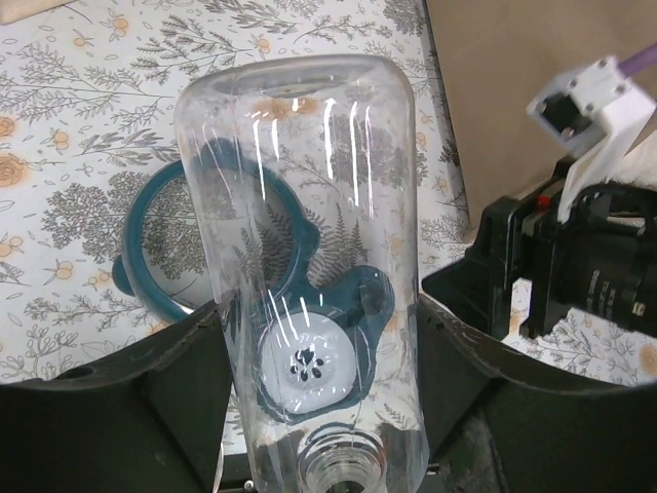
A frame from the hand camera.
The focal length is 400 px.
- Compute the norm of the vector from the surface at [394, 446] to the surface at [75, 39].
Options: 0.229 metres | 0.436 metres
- 0.436 metres
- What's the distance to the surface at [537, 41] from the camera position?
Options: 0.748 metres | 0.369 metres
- 0.369 metres
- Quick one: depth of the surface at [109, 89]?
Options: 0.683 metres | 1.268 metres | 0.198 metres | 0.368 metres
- 0.368 metres
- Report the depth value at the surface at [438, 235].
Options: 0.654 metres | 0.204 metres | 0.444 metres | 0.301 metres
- 0.444 metres
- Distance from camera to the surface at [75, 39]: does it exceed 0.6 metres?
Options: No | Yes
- No
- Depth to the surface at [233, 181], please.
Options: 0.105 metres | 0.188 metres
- 0.105 metres
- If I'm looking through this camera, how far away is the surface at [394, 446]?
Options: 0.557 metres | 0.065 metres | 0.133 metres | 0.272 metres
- 0.133 metres
